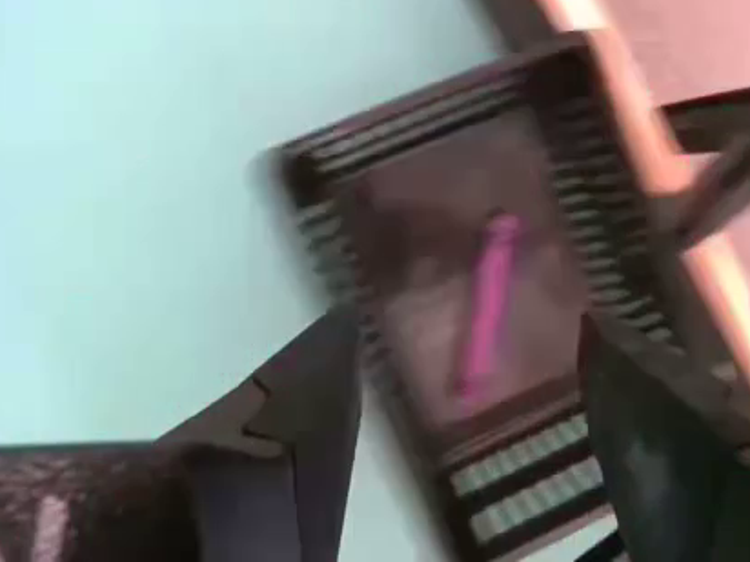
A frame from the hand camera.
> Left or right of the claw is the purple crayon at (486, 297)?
right
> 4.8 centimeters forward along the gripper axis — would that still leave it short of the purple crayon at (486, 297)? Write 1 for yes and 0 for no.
1
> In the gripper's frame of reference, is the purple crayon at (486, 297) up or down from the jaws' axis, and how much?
4.9 centimeters down
